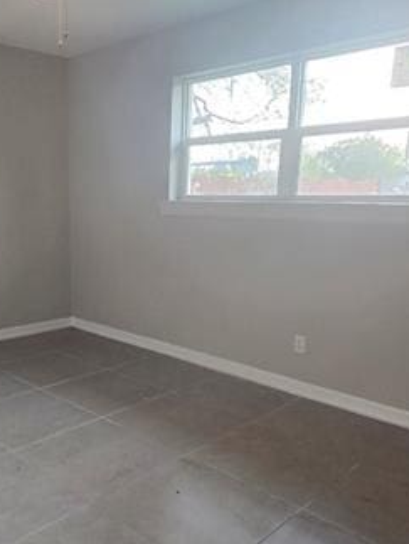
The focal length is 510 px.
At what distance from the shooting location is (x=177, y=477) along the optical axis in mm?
2398

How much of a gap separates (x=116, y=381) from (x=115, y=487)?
138cm

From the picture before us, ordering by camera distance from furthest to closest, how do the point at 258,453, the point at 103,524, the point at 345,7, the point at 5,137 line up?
the point at 5,137, the point at 345,7, the point at 258,453, the point at 103,524

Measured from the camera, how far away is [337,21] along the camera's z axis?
3.34m

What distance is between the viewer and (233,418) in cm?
312

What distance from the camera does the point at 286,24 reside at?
3.53 m

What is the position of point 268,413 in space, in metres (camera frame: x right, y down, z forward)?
(0.37, 0.90, 3.24)

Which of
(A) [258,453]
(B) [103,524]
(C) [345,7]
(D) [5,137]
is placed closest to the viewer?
(B) [103,524]

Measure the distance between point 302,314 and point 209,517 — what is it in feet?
5.65

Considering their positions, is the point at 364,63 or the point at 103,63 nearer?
the point at 364,63

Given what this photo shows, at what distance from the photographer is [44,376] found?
11.9ft

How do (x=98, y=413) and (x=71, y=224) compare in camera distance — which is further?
(x=71, y=224)

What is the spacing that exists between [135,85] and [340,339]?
2.60 metres

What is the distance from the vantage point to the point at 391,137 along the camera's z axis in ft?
10.6

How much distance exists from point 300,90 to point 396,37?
22.9 inches

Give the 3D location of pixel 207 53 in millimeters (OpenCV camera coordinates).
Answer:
(-24, -1547, 3886)

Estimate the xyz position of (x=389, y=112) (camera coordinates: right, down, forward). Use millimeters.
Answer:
(998, -879, 3236)

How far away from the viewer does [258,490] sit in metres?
2.36

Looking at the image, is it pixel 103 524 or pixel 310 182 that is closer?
pixel 103 524

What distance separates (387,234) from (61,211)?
9.84 ft

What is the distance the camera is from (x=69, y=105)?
15.9 feet

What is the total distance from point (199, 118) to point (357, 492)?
2.87 meters

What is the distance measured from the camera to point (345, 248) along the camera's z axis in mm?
3347
